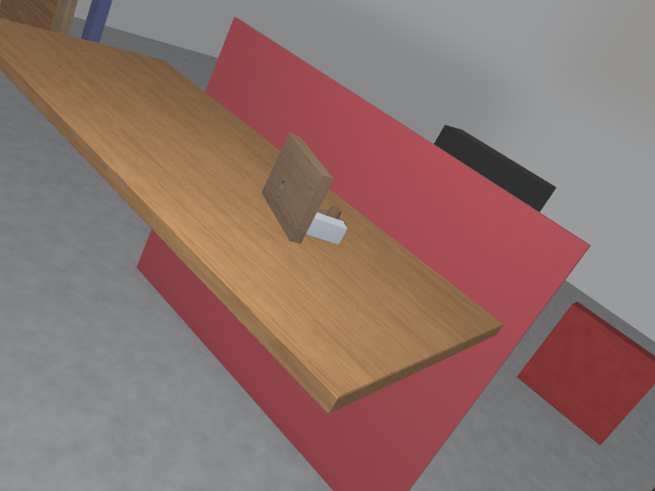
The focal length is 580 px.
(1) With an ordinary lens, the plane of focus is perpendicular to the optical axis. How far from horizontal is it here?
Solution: About 68°.
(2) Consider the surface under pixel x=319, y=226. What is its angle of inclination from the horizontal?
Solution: About 89°.
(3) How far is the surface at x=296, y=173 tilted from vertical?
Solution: About 0°.
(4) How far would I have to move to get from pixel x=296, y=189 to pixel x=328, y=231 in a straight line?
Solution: About 11 centimetres.
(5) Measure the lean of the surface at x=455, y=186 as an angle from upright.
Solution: About 0°.
